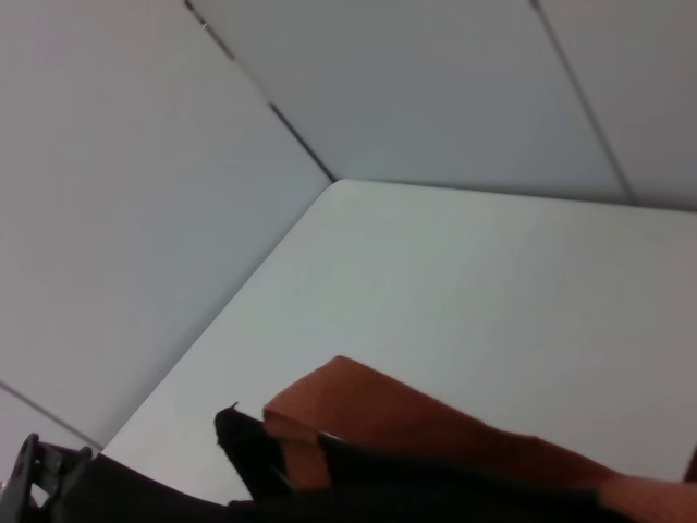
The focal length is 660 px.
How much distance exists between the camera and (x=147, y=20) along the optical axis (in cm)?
68.2

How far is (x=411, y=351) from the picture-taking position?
51.7 cm

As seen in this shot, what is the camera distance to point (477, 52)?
1.555 ft

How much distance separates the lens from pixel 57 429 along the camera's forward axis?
708 mm

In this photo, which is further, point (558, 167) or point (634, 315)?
point (558, 167)

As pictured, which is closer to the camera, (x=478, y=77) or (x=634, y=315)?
(x=634, y=315)

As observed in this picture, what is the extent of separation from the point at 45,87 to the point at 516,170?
17.76 inches

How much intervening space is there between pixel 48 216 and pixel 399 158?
1.170ft

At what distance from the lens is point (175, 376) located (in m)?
0.717

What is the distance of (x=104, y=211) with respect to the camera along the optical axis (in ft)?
2.277

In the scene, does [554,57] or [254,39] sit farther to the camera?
[254,39]

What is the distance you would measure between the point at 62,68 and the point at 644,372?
578 mm

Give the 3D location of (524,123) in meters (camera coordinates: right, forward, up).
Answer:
(0.129, 0.506, 0.106)

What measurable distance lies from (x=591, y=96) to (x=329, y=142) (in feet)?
1.205

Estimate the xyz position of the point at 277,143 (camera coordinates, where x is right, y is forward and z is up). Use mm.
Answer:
(-95, 795, 144)

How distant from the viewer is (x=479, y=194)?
0.607 meters

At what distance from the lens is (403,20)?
0.496 m
